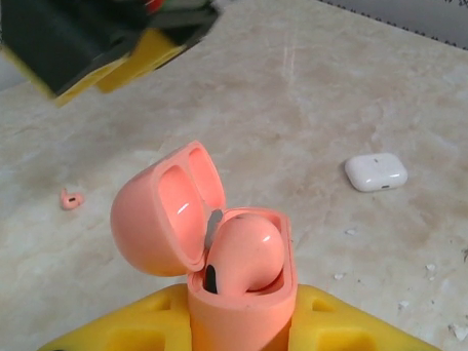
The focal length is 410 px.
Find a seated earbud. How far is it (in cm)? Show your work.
Position in the image: (245, 261)
Opposite edges: (208, 254), (283, 254)
Size in pixels = 283 − 208 = 75 px
Physical size ≈ 1.5 cm
Distance = focal length × physical size / size in pixels = 410 × 1.5 / 75 = 8.2 cm
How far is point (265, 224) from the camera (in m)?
0.080
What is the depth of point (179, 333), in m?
0.069
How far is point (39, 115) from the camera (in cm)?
52.2
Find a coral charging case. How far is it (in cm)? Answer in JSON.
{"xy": [163, 209], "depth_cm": 6.9}
